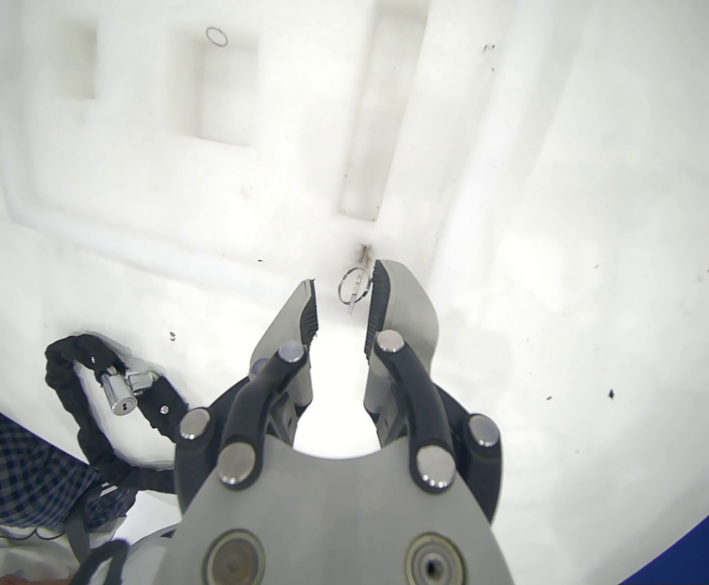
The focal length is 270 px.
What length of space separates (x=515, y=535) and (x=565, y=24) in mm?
413

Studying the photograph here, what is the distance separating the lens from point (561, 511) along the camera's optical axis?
22.0 centimetres

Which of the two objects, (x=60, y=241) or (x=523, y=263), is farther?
(x=60, y=241)

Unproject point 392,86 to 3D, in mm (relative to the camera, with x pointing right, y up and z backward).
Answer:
(25, 102, -133)

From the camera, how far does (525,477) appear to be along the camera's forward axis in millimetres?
215

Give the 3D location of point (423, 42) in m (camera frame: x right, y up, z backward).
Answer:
(0.039, 0.118, -0.123)

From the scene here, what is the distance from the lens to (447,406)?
0.07 metres

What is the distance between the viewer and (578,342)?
0.556 ft

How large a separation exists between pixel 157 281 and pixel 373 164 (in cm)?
19.9

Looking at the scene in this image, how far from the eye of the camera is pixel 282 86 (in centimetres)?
14.0

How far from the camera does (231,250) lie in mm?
186

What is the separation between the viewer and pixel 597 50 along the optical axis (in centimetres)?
11.6

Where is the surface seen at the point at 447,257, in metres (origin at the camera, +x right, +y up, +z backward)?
(0.063, 0.015, -0.163)

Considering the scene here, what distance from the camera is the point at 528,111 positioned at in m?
0.13

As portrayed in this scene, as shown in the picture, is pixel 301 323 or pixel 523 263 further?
pixel 523 263

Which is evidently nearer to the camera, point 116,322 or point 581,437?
point 581,437

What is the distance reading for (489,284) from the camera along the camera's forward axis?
169 millimetres

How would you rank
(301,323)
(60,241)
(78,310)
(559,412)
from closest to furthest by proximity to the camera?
(301,323)
(559,412)
(60,241)
(78,310)

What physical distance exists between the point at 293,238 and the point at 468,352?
0.483ft

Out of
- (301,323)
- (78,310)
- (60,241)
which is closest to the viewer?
(301,323)

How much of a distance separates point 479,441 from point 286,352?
62 mm

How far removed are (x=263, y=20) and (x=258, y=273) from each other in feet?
0.48

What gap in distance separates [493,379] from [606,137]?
16.7 cm
